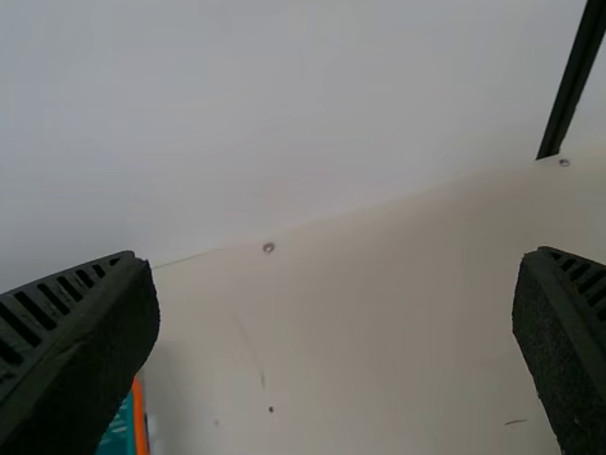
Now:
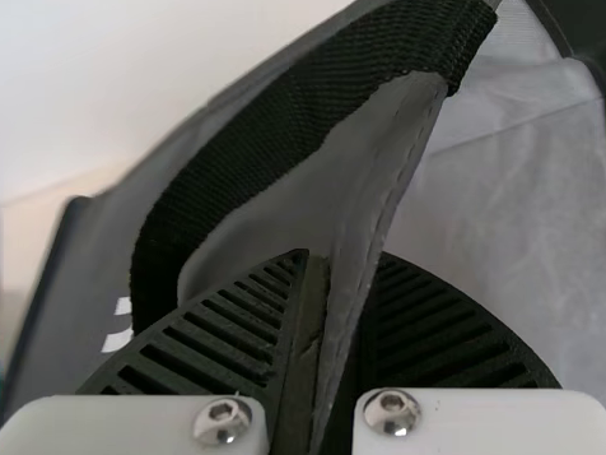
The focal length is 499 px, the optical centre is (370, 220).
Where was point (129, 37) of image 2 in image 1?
[299, 151]
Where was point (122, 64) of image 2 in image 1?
[286, 169]
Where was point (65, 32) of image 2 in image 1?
[261, 144]
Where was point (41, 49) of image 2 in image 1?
[240, 154]
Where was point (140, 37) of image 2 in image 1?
[307, 151]
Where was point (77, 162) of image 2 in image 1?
[217, 240]
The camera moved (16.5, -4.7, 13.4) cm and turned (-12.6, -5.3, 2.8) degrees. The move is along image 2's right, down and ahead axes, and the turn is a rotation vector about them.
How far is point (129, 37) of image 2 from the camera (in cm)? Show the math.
In image 1: (299, 151)
Lens distortion: small
Without the rotation = (299, 151) rotated by (12.6, 5.3, -2.8) degrees = (337, 38)
Disparity in x = 337 − 129 = 208 px
Pixels from centre = 337 − 370 = -33 px
Depth = (focal length × move right − pixels from centre × move ahead) / disparity = (499 × 16.5 − (-33) × 13.4) / 208 = (8233.5 − (-442.2)) / 208 = 8675.7 / 208 = 41.7 cm
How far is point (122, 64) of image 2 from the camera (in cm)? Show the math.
In image 1: (286, 169)
Lens distortion: small
Without the rotation = (286, 169) rotated by (12.6, 5.3, -2.8) degrees = (325, 58)
Disparity in x = 325 − 122 = 203 px
Pixels from centre = 325 − 370 = -45 px
Depth = (focal length × move right − pixels from centre × move ahead) / disparity = (499 × 16.5 − (-45) × 13.4) / 203 = (8233.5 − (-603)) / 203 = 8836.5 / 203 = 43.5 cm
